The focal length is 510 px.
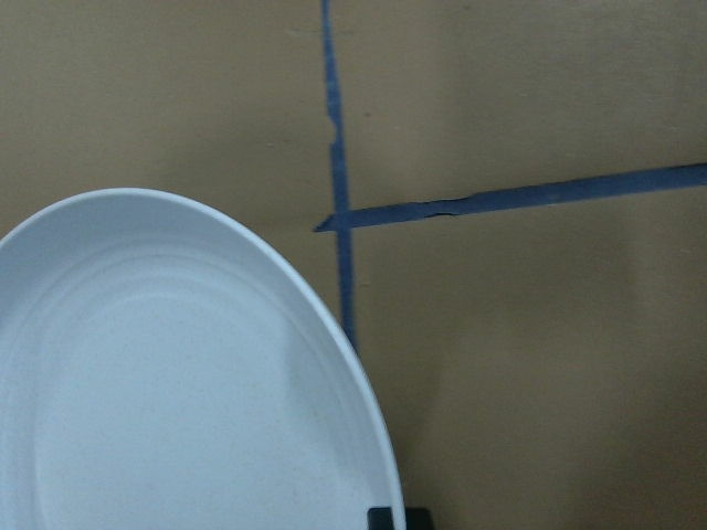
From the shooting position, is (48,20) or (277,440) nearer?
(277,440)

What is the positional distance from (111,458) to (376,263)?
6.17 inches

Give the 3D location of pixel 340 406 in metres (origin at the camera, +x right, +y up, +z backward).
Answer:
(-0.005, -0.048, -0.169)

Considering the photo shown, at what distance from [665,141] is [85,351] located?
266 millimetres

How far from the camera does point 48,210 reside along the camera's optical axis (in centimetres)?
18.6

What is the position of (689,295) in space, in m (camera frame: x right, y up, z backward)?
(0.145, -0.014, -0.221)

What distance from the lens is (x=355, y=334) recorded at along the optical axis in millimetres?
288

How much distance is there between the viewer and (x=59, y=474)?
0.716 feet

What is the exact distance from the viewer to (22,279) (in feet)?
0.673

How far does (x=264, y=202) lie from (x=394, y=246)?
0.299 ft

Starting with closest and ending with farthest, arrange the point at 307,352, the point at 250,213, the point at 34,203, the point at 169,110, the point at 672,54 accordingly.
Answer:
the point at 307,352, the point at 672,54, the point at 250,213, the point at 169,110, the point at 34,203

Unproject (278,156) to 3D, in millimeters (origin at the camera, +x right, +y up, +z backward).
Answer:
(-47, 66, -313)

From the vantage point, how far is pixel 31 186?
0.418 m

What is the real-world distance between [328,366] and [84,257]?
0.109 m

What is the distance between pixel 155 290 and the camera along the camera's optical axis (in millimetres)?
199

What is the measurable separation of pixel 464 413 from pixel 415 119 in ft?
0.515

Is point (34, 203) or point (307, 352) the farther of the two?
point (34, 203)

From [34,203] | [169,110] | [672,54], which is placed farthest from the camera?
[34,203]

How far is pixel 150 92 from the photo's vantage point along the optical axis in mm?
362

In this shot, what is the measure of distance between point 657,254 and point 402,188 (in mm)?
126

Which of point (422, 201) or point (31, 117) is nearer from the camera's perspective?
point (422, 201)

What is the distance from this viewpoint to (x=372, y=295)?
0.933ft

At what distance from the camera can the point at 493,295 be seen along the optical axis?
0.257 meters
